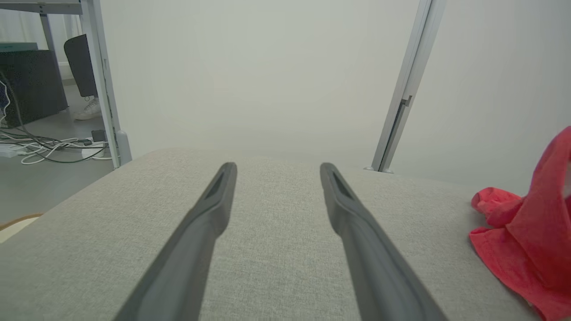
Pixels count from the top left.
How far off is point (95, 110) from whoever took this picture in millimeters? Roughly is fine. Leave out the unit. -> 1638
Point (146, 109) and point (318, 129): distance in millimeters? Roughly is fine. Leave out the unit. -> 637
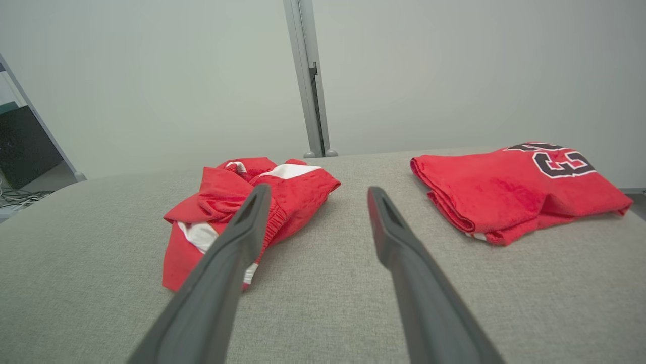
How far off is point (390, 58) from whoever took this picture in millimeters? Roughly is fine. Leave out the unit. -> 613
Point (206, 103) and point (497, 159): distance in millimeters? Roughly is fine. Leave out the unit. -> 740
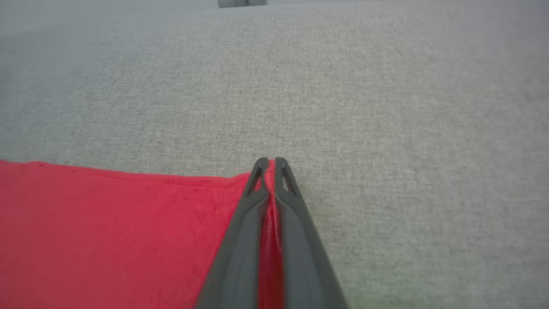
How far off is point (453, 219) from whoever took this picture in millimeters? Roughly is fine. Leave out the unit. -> 99
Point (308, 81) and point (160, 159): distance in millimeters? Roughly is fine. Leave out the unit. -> 109
